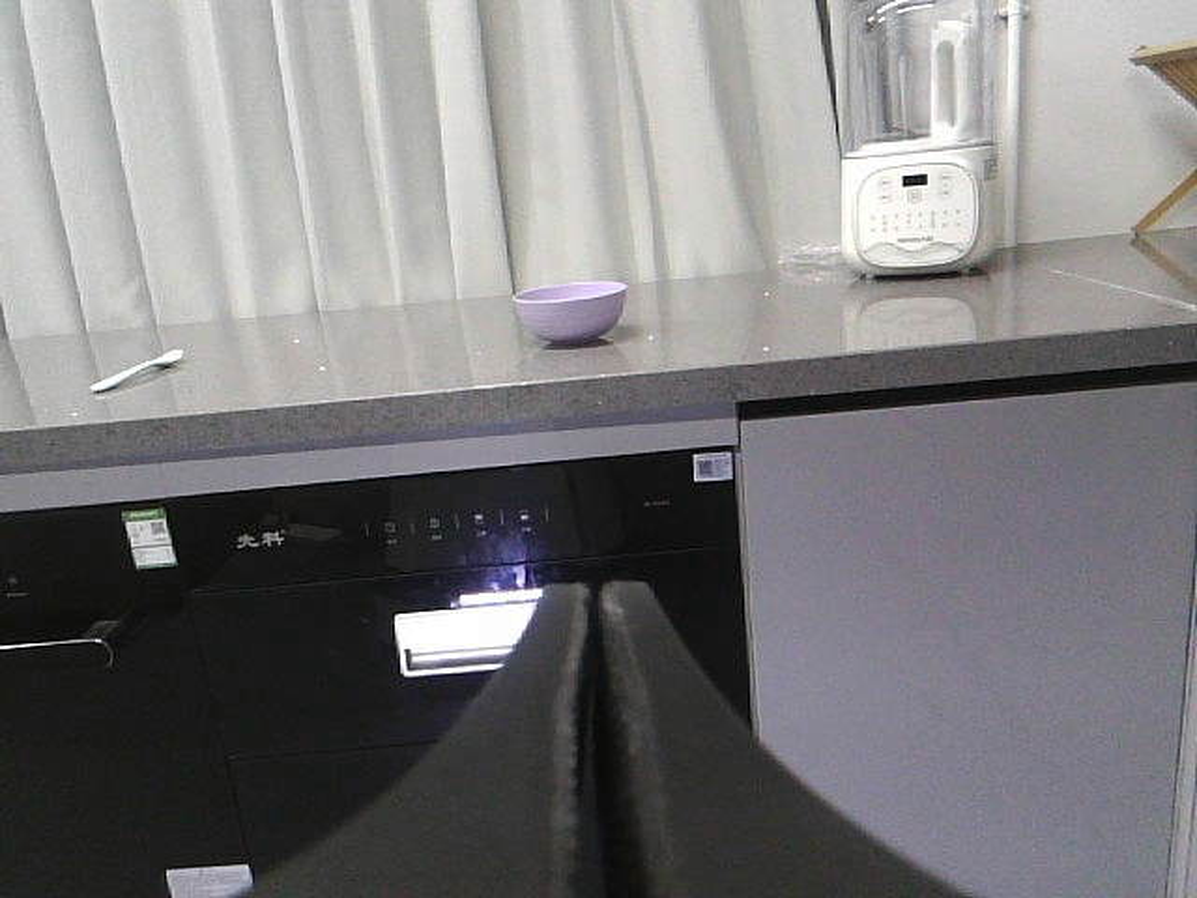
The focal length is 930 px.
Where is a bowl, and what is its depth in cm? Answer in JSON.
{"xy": [563, 313], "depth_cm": 101.1}
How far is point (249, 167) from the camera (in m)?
1.466
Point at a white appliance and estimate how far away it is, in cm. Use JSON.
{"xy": [921, 195], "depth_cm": 120.0}
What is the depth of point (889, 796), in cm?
104.5
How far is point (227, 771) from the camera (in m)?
1.050
